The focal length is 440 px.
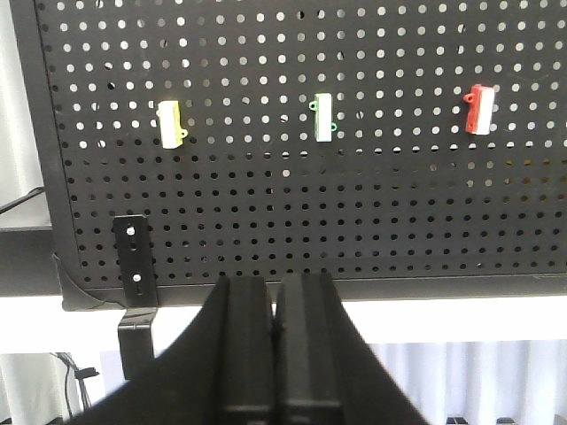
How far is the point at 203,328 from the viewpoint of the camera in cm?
8.8

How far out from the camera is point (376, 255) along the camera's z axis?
1.316 feet

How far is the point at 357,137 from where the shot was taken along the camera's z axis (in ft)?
1.22

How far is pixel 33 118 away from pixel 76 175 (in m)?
0.06

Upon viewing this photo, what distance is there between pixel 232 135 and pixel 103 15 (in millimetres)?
138

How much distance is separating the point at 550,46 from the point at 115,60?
350 mm

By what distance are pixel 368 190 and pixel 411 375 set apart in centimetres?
108.7

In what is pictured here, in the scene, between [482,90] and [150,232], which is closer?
[482,90]

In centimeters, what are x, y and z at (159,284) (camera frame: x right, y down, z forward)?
(-10.7, 8.6, 41.2)

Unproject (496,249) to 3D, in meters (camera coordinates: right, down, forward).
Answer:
(0.201, 0.050, 0.396)

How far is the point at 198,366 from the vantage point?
75mm

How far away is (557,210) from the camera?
0.39m

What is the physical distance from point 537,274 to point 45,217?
1.640 ft

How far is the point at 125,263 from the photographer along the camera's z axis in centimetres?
40.2

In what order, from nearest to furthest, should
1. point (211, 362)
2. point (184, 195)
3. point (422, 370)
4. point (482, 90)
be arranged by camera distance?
point (211, 362)
point (482, 90)
point (184, 195)
point (422, 370)

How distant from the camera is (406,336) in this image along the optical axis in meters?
0.39

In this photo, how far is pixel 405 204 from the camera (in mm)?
386

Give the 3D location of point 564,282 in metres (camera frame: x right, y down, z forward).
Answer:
(0.267, 0.081, 0.403)

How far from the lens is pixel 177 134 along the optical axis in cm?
36.3

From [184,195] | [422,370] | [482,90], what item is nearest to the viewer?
[482,90]

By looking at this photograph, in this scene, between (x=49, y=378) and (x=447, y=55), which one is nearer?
(x=447, y=55)

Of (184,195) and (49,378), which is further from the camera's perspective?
(49,378)

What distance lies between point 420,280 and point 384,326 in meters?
0.05
